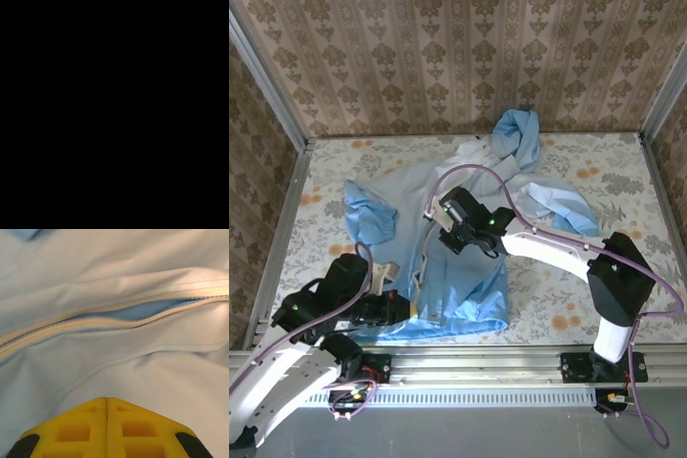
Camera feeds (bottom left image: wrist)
- lateral correction for the zipper at (x=92, y=322): left
